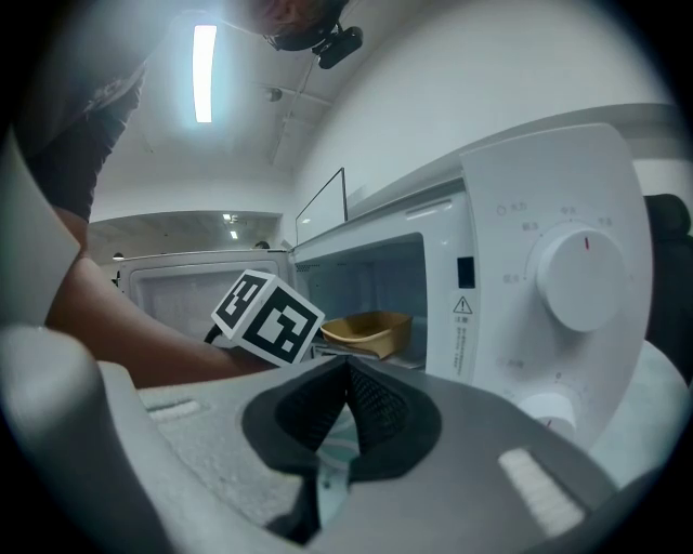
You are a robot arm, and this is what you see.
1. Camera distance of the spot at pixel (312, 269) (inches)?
14.6 inches.
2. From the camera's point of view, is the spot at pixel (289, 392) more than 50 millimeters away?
Yes.
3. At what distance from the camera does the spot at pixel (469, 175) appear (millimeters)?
77 millimeters.
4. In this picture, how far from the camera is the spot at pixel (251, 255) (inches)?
11.7 inches.
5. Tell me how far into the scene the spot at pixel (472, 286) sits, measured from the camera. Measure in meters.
0.101 meters.
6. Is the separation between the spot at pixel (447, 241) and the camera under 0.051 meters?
No.
